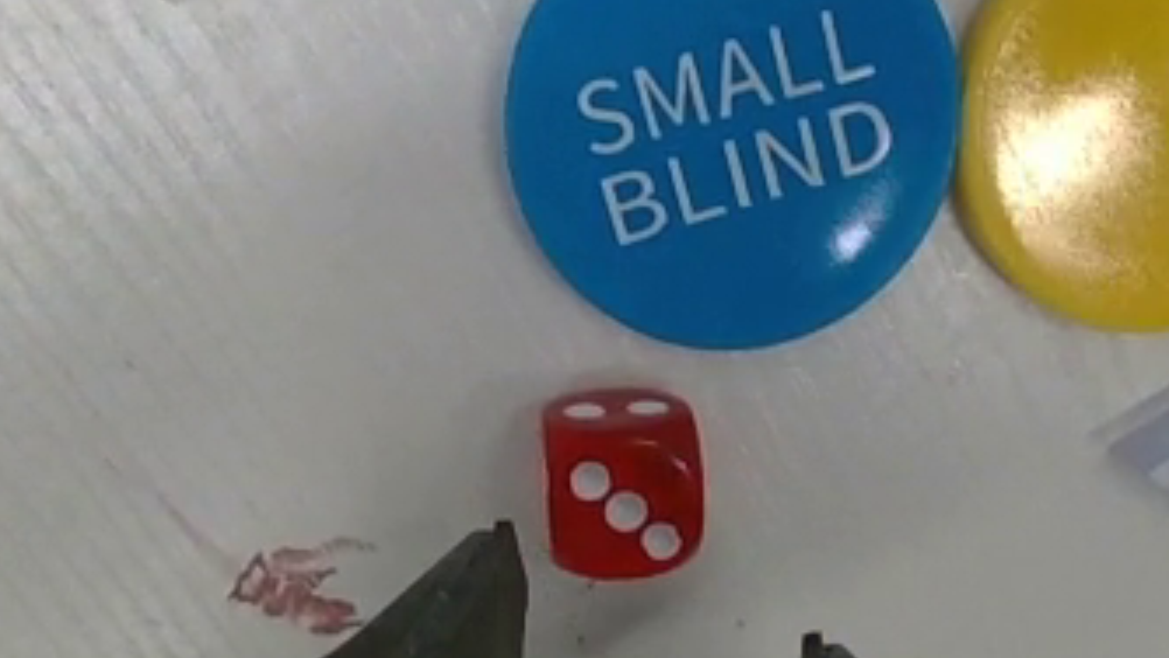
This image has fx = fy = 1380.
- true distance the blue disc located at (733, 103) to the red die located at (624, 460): 4 cm
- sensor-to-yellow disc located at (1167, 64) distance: 15 cm
